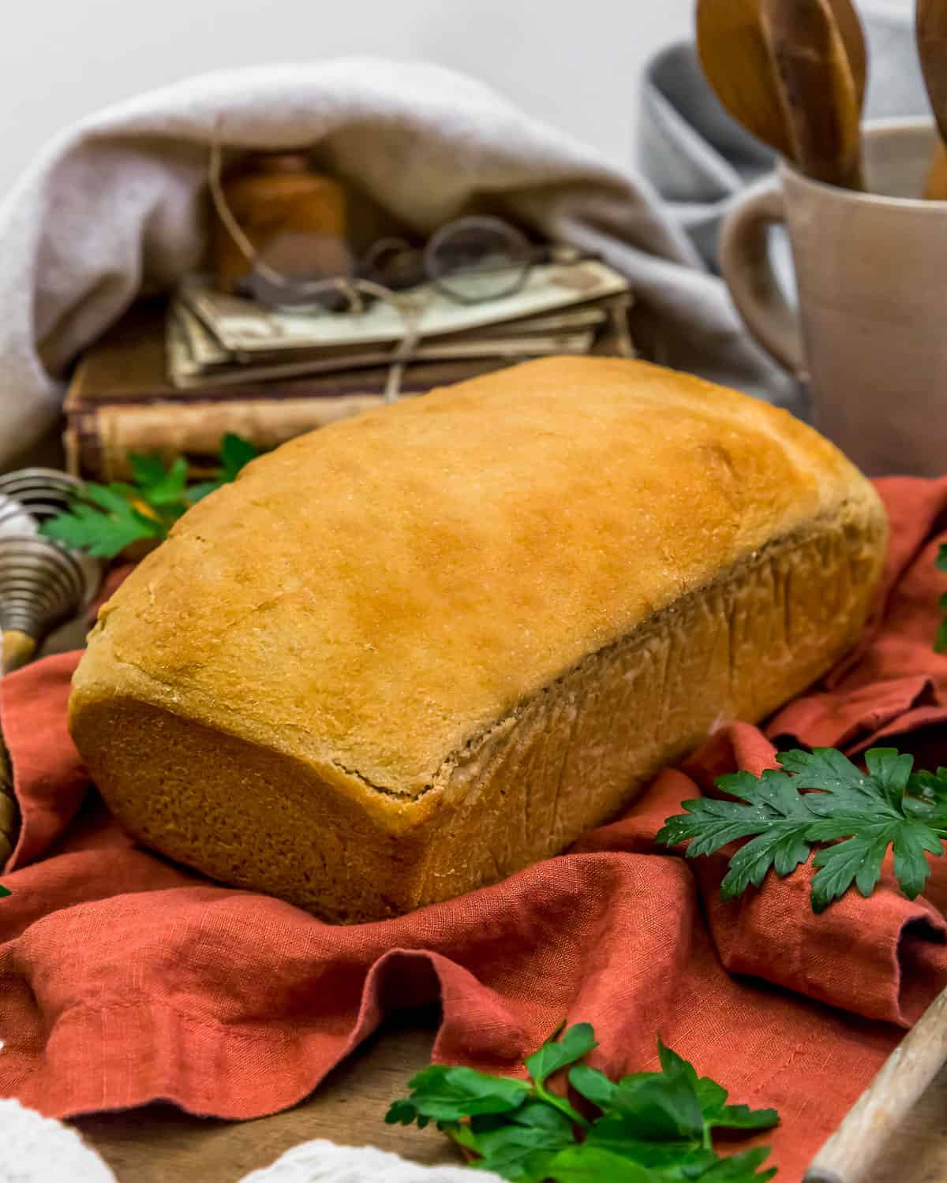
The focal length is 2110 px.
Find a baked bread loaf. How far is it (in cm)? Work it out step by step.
Pixel: (466, 631)
Endpoints: (94, 773), (863, 483)
Size in pixels = √((863 - 94)² + (773 - 483)²) = 822 px
True size ≈ 20.2 cm
Depth = focal length × true size / size in pixels = 2110 × 20.2 / 822 = 51.9 cm
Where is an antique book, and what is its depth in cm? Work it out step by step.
Pixel: (250, 408)
Endpoints: (70, 418), (629, 342)
Size in pixels = √((629 - 70)² + (418 - 342)²) = 564 px
True size ≈ 18.2 cm
Depth = focal length × true size / size in pixels = 2110 × 18.2 / 564 = 68.1 cm
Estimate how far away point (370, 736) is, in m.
0.487
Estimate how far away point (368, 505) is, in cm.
52.4
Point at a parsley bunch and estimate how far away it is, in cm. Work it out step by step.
Pixel: (140, 503)
Endpoints: (52, 539), (256, 449)
Size in pixels = √((256 - 52)² + (539 - 449)²) = 223 px
True size ≈ 6.7 cm
Depth = focal length × true size / size in pixels = 2110 × 6.7 / 223 = 63.4 cm
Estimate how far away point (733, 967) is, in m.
0.492
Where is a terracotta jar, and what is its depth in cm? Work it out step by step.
Pixel: (276, 214)
Endpoints: (213, 267), (324, 175)
Size in pixels = √((324 - 213)² + (267 - 175)²) = 144 px
True size ≈ 4.9 cm
Depth = focal length × true size / size in pixels = 2110 × 4.9 / 144 = 71.8 cm
